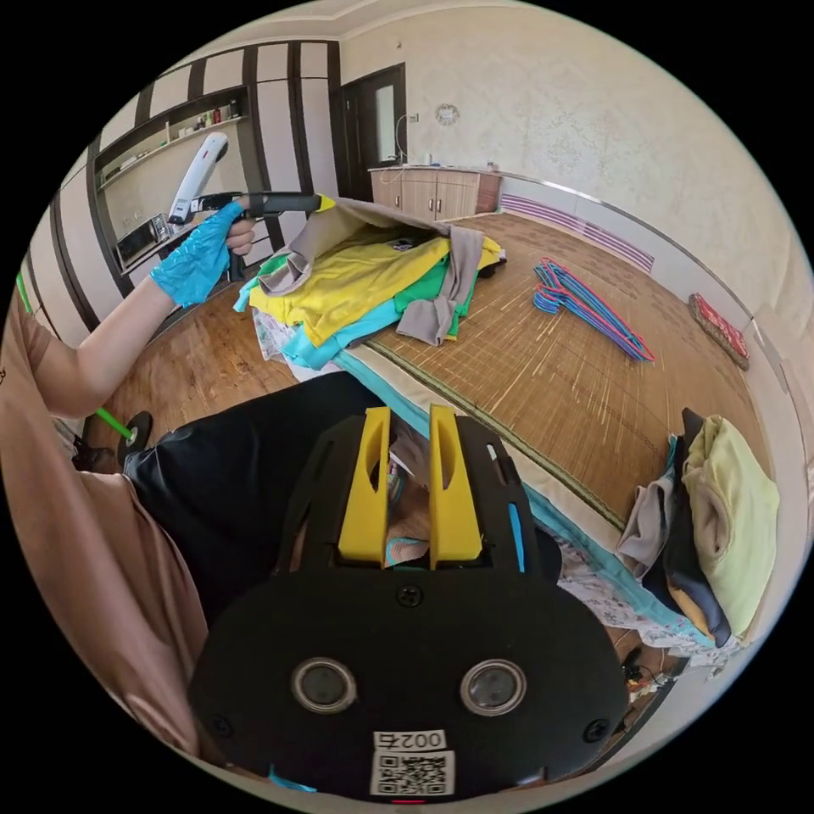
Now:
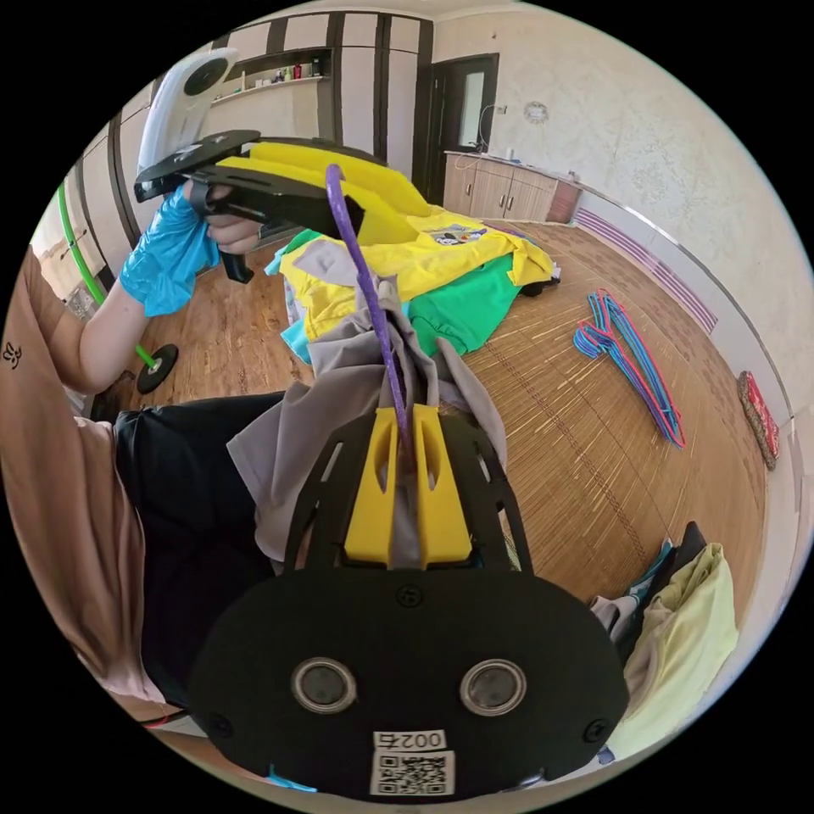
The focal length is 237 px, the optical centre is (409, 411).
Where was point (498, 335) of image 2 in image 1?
[474, 312]
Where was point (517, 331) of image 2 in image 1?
[487, 306]
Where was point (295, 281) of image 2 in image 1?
[273, 307]
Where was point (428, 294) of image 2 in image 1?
[405, 291]
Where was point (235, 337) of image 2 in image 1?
[207, 389]
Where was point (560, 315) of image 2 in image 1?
[516, 287]
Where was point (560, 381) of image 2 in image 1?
[536, 335]
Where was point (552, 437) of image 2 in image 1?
[547, 376]
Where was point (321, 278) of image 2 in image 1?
[302, 296]
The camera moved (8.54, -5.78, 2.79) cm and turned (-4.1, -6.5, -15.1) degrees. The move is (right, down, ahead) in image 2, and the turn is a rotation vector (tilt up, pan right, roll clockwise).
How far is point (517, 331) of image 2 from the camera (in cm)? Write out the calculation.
In image 1: (487, 306)
Lens distortion: too large to triangulate
Depth ≈ 45.7 cm
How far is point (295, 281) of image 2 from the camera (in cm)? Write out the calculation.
In image 1: (273, 307)
Lens distortion: too large to triangulate
Depth ≈ 56.3 cm
